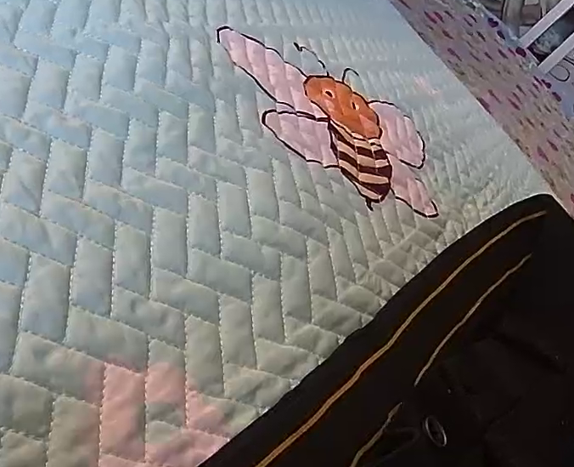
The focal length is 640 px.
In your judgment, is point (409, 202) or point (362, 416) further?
point (409, 202)

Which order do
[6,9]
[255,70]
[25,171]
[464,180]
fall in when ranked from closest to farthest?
[25,171] → [6,9] → [255,70] → [464,180]

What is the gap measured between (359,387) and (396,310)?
0.211ft

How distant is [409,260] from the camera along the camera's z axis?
34.9 cm

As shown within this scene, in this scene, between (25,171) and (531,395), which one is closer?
(25,171)

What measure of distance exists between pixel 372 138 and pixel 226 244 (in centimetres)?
19.2

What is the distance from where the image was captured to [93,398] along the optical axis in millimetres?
171

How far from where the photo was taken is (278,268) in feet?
0.868

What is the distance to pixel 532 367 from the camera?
12.68 inches

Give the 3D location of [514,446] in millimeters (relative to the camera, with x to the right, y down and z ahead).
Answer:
(112, 96, 277)

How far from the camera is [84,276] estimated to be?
0.195 meters

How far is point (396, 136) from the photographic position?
0.449m

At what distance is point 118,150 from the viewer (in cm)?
24.4

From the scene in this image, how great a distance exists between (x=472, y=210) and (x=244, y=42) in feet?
0.706

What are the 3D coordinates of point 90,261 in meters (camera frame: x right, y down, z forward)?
(-0.064, 0.009, 0.200)

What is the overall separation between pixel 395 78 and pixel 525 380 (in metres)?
0.291

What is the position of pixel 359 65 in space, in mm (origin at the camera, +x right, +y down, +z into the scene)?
(59, -131, 480)

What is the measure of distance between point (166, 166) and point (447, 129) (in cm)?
33.4

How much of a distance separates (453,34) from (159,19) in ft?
2.450

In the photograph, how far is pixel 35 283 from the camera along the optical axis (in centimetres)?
18.0

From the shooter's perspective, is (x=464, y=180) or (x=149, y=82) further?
(x=464, y=180)

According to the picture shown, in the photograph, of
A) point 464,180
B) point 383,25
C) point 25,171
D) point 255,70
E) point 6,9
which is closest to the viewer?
point 25,171

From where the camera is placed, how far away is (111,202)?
0.225m
